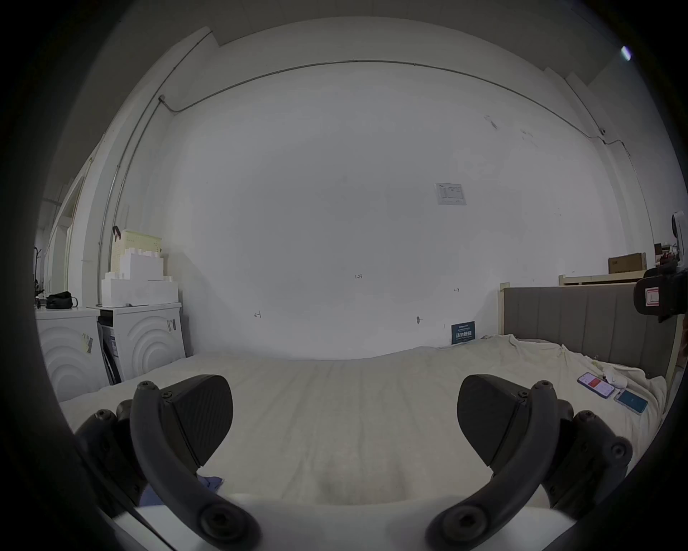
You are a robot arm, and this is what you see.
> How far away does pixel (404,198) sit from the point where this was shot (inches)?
The depth is 46.7 in.
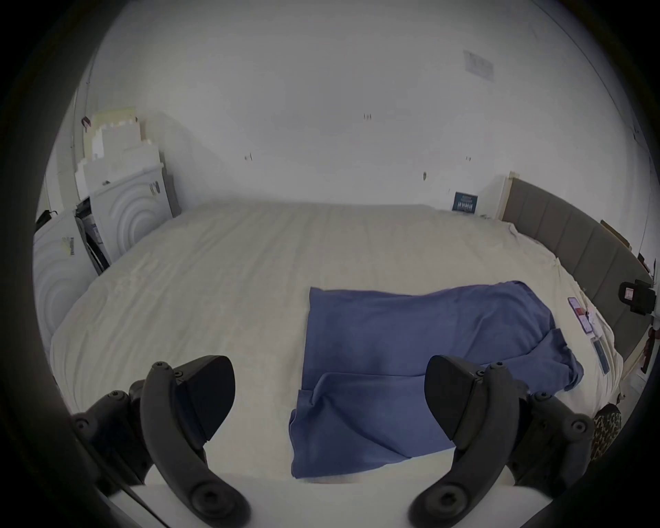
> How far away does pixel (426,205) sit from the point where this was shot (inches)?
The depth is 39.9 in.
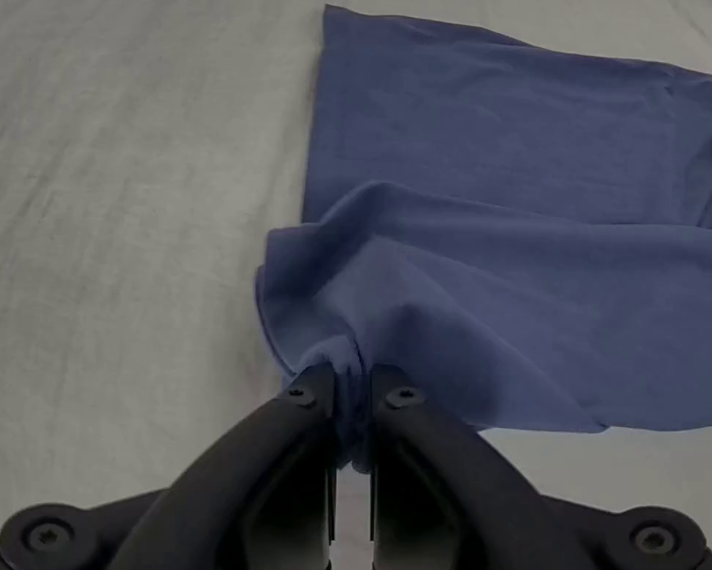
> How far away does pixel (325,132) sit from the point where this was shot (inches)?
The depth is 9.2 in.
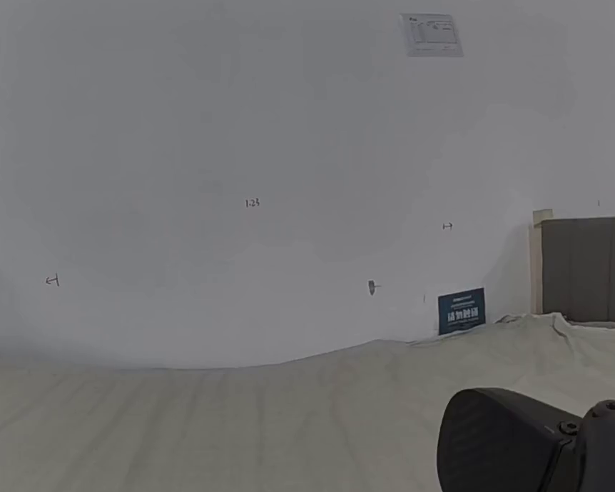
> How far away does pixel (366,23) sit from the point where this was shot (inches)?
The depth is 46.9 in.
